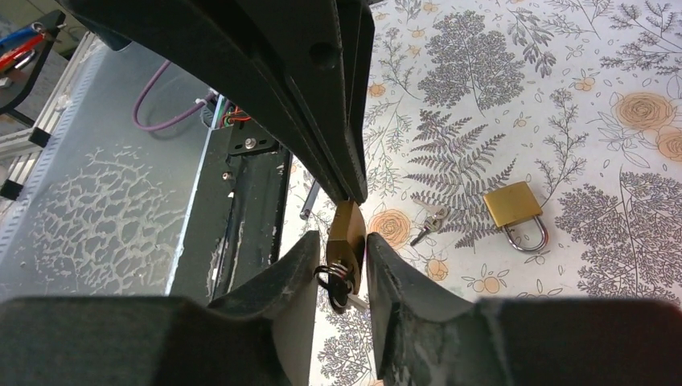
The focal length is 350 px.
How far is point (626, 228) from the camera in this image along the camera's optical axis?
0.848 feet

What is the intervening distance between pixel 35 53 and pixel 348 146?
1152 millimetres

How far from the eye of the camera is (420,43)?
1.362 feet

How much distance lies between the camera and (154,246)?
41.3 cm

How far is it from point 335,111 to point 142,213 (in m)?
0.43

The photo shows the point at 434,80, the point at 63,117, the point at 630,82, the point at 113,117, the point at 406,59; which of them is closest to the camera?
the point at 630,82

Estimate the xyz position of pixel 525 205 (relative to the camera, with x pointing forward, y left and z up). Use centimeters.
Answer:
(28.0, -14.7, -0.7)

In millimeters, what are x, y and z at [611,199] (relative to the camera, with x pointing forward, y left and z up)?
(271, -210, -2)

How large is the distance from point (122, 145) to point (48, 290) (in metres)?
0.22

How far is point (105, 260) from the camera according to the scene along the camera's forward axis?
433 mm

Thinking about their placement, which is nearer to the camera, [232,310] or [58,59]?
[232,310]

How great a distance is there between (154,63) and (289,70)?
0.64 meters

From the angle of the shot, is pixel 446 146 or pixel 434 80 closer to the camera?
pixel 446 146

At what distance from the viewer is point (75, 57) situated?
758mm

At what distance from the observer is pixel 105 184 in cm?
50.5

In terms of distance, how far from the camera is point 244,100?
10.4 cm

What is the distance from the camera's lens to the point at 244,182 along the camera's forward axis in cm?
41.1
